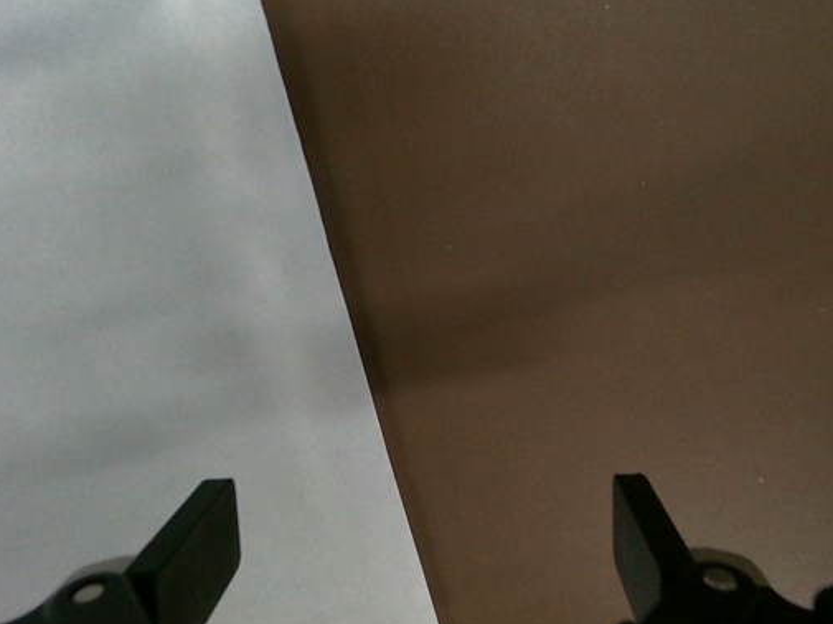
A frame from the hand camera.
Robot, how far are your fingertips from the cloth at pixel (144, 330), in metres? 0.128 metres.
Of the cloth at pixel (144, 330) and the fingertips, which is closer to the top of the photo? The cloth at pixel (144, 330).
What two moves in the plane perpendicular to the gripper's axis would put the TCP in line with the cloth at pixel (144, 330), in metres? Left 0.105 metres and up 0.023 metres.
